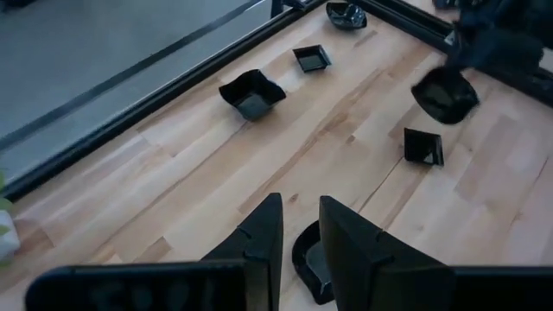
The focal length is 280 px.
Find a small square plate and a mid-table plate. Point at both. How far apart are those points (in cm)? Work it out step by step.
Small square plate: at (423, 145), depth: about 45.1 cm
Mid-table plate: at (307, 259), depth: about 35.9 cm
Difference across the image: about 24.9 cm
Depth difference = 45.1 - 35.9 = 9.2 cm
Distance = sqrt(difference across the image^2 + depth difference^2) = sqrt(24.9^2 + 9.2^2) = 26.5 cm
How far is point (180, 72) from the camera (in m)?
1.745
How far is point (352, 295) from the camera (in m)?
0.073
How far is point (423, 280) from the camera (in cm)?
4.4
